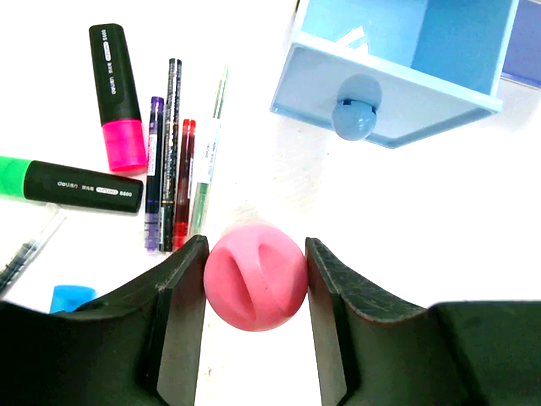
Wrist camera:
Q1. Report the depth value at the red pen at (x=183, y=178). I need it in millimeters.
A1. Approximately 239 millimetres

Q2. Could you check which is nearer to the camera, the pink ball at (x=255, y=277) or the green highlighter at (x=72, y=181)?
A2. The pink ball

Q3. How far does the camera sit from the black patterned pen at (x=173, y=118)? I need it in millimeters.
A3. Approximately 241 millimetres

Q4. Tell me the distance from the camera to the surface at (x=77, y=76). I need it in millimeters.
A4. Approximately 239 millimetres

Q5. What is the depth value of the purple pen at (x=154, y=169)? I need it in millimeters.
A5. Approximately 237 millimetres

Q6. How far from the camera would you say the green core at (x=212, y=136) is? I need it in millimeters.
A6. Approximately 244 millimetres

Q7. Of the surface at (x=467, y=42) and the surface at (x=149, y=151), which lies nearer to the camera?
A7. The surface at (x=467, y=42)

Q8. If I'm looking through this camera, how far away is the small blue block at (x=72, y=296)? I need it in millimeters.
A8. Approximately 223 millimetres

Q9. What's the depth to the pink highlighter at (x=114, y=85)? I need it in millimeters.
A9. Approximately 230 millimetres

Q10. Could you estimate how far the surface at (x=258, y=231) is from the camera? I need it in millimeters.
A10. Approximately 125 millimetres

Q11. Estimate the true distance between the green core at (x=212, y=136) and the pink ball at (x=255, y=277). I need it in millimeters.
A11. Approximately 152 millimetres

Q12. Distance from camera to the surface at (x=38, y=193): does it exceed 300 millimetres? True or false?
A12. False

